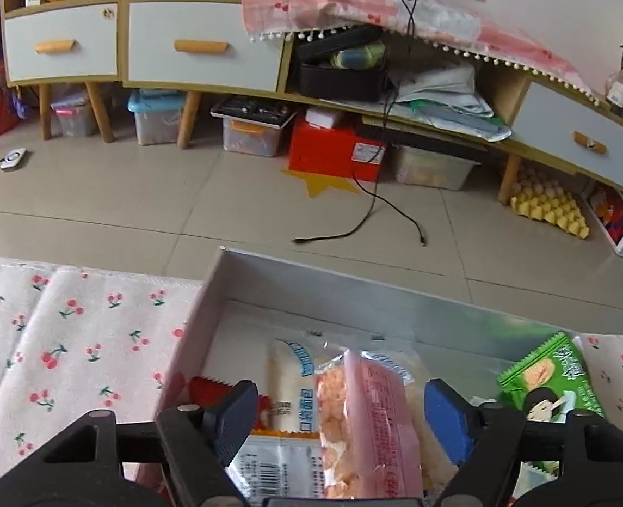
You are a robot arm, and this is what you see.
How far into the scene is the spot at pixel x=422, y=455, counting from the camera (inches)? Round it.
I'd estimate 7 inches.
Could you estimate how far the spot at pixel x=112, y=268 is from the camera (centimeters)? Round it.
70 centimeters from the camera.
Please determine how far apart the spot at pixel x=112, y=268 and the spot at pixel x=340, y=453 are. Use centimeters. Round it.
It comes to 67 centimeters.
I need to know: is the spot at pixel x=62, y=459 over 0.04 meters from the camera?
Yep.
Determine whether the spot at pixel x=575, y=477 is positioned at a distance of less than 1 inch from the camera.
Nope.
